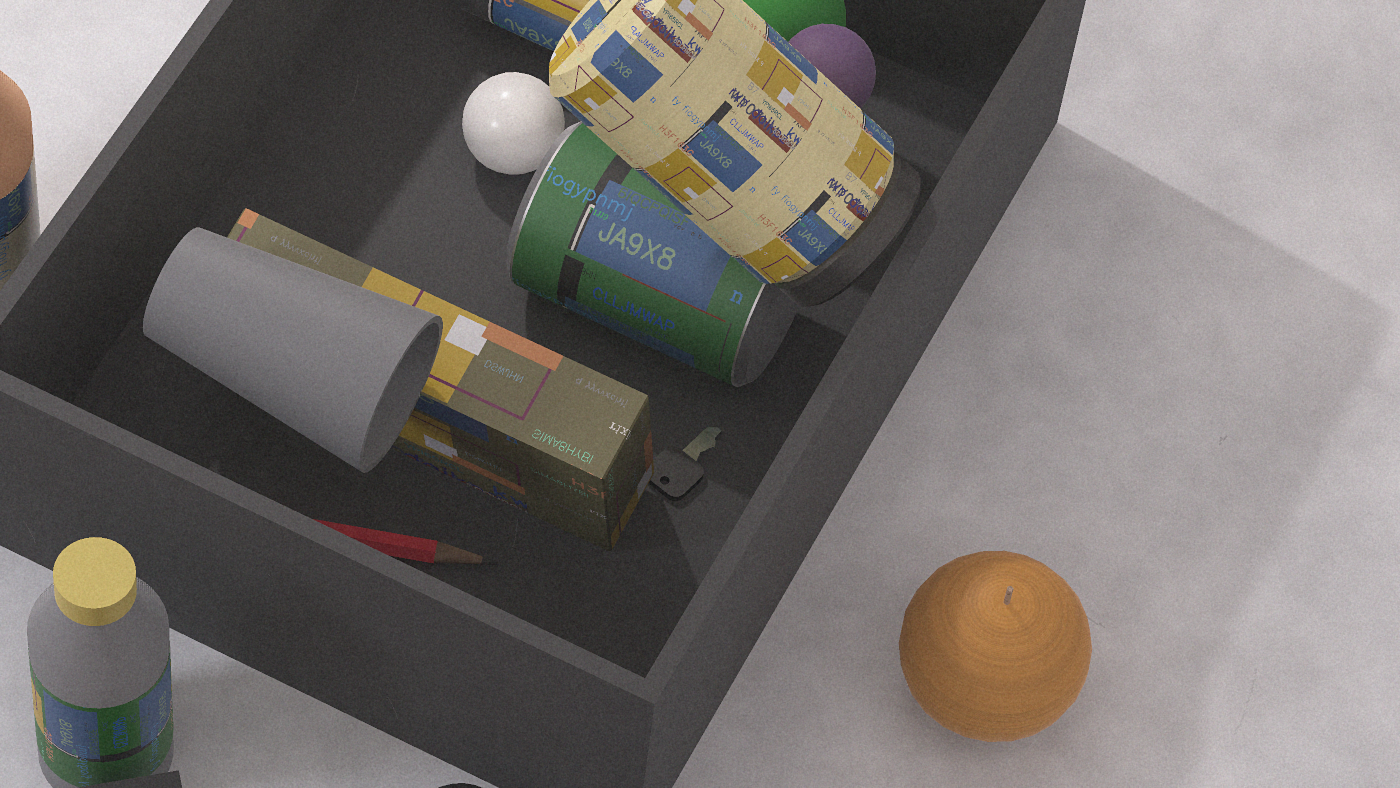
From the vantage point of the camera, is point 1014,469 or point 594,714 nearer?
point 594,714

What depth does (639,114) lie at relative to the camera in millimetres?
1809

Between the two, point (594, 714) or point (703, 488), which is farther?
point (703, 488)

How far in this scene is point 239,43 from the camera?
1.919m

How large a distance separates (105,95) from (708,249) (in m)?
0.286

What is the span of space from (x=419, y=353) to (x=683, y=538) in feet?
0.476

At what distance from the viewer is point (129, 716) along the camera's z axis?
5.802 feet

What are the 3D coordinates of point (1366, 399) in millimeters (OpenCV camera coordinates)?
(277, 2, 1970)

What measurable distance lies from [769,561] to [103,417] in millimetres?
287

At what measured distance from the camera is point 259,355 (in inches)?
70.45

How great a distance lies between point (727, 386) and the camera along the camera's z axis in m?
1.946

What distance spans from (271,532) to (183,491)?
0.038 m

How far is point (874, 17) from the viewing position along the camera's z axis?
202.5cm

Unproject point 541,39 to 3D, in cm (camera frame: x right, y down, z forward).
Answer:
(-6.7, -15.0, 200.5)

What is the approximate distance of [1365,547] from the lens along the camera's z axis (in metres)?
1.931

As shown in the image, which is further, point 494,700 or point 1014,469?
point 1014,469

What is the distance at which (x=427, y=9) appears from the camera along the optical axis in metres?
2.038
